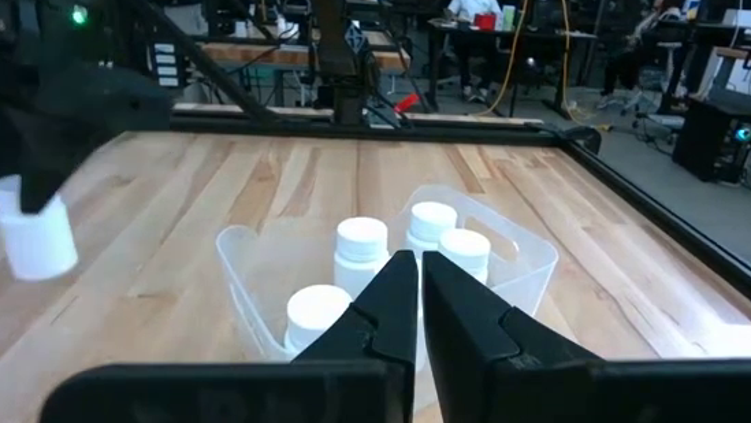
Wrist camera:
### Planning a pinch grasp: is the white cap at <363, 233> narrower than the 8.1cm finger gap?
yes

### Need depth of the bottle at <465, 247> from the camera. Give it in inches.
Its depth is about 11.9in.

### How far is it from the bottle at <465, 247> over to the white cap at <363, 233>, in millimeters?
Just about 71mm.

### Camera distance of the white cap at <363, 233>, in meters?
Roughly 0.311m.

